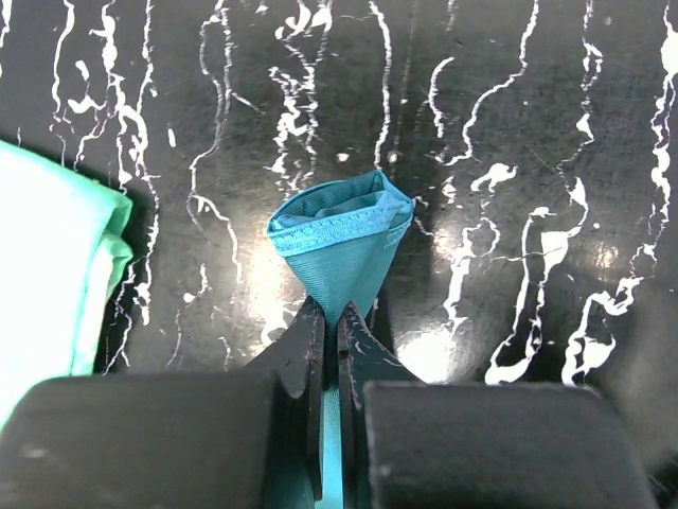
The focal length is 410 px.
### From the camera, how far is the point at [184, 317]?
It's roughly 25.4 centimeters from the lens.

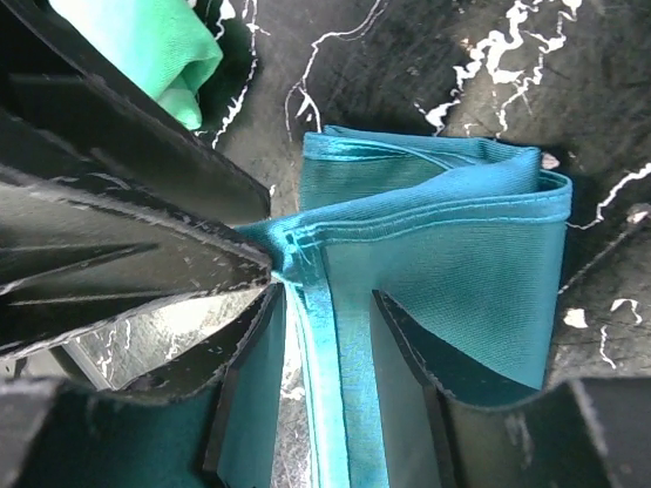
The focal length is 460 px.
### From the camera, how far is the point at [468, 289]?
It's roughly 13.5 centimeters from the lens.

